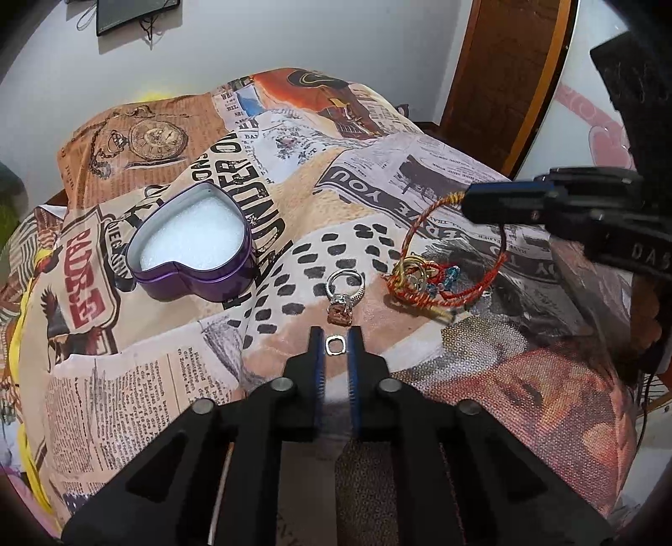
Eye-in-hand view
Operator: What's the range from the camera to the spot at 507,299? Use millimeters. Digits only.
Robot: 131
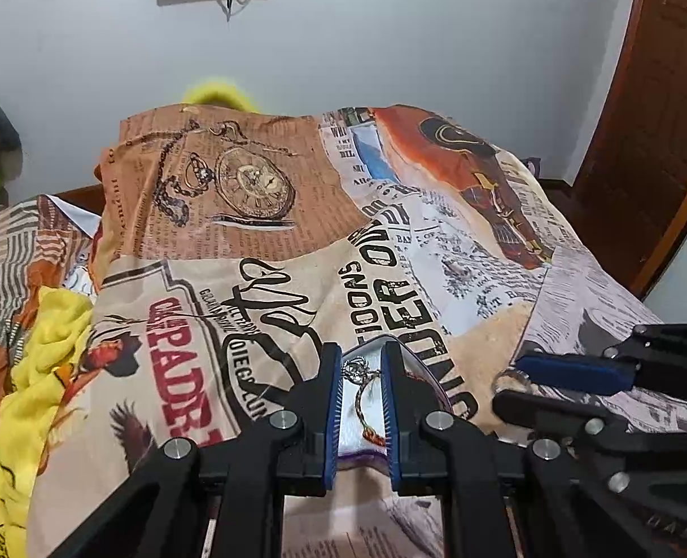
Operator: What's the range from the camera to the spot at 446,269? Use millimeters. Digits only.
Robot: 342
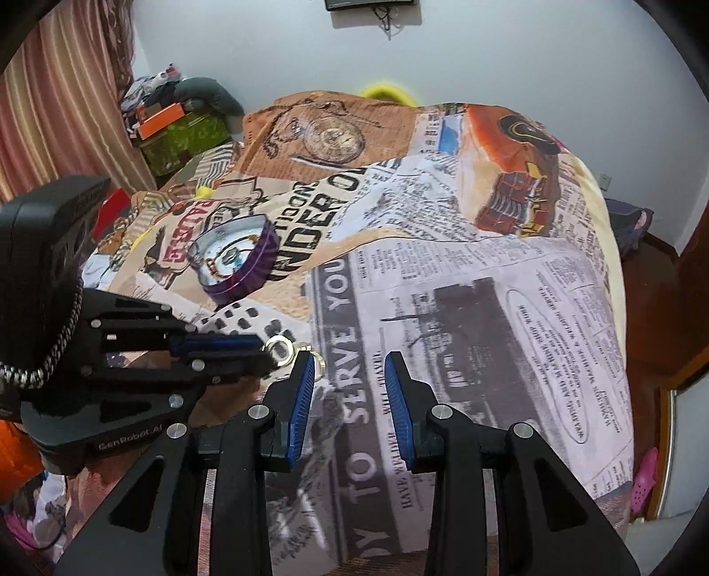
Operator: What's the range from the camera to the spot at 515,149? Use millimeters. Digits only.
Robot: 406
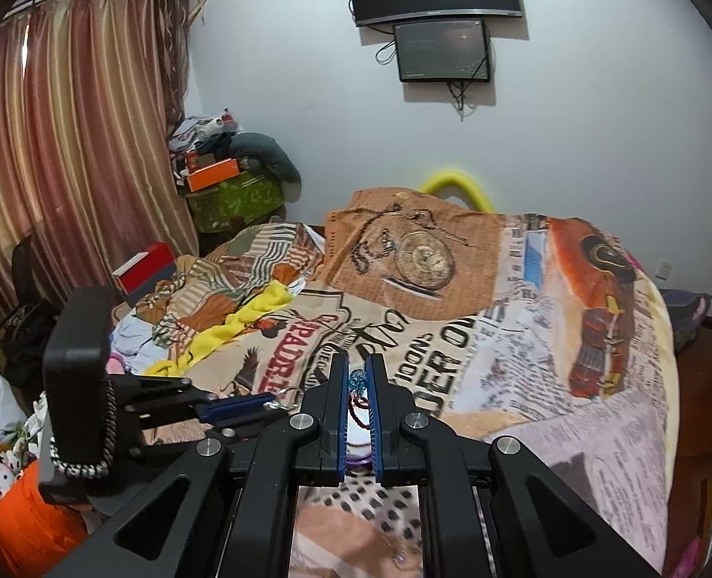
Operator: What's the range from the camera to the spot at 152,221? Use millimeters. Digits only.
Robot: 1466
